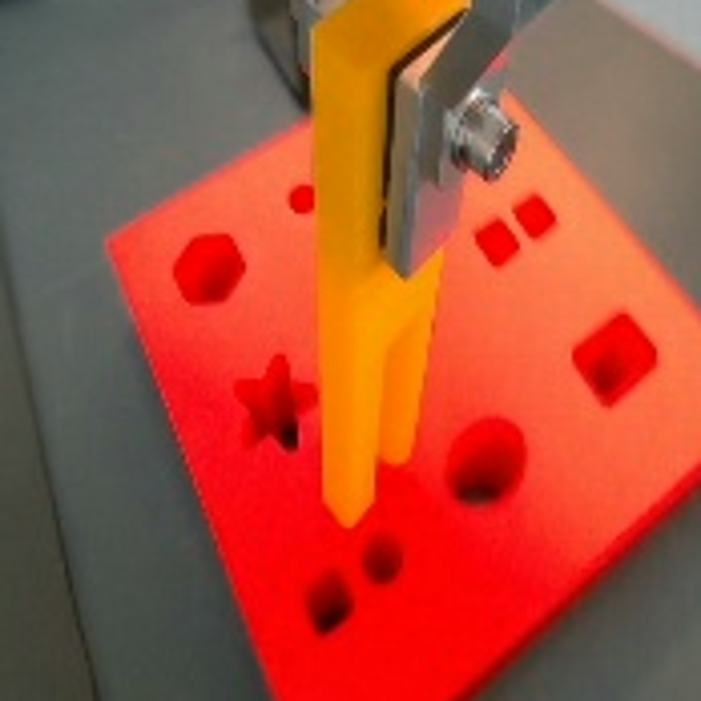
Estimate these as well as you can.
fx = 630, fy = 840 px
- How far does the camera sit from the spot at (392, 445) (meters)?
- 0.247 m
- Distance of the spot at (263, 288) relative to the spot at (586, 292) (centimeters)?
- 15.7 cm
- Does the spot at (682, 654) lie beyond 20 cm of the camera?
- yes
